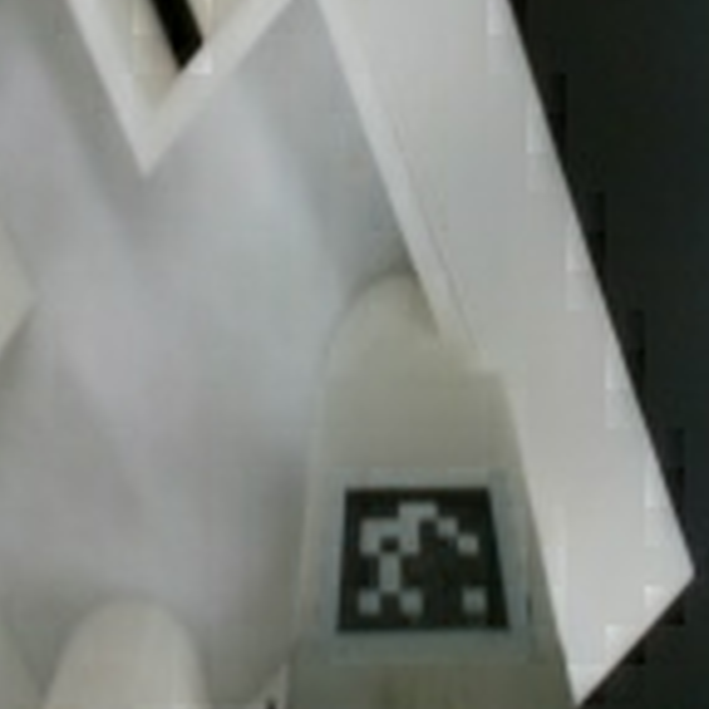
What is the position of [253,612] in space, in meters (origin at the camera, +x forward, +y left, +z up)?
(0.166, 0.022, -0.031)

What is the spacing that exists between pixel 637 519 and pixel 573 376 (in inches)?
0.79

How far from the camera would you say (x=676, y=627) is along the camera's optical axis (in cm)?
17.5

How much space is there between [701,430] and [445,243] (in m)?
0.07

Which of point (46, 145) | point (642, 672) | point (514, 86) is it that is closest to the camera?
point (514, 86)

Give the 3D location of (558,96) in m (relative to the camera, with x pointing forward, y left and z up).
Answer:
(0.153, -0.040, 0.029)

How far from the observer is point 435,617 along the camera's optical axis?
0.256ft

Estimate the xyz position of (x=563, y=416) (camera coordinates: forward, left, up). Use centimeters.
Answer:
(13.4, -3.6, -0.6)

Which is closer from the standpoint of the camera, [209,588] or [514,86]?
[514,86]

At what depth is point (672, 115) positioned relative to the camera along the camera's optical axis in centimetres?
15.5

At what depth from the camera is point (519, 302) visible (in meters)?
0.13

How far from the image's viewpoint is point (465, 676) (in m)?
0.07

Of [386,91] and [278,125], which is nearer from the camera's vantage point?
[386,91]

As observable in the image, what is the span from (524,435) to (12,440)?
0.10 metres

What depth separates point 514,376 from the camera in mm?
133

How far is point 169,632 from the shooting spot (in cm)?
16.1

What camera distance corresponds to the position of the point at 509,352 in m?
0.13

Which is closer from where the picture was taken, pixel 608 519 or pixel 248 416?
pixel 608 519

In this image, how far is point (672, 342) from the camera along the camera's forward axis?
6.43 inches

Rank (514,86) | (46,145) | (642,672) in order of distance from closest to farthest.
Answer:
(514,86) < (46,145) < (642,672)

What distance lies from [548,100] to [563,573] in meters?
0.05

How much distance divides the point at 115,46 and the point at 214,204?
33mm

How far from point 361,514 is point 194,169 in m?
0.08
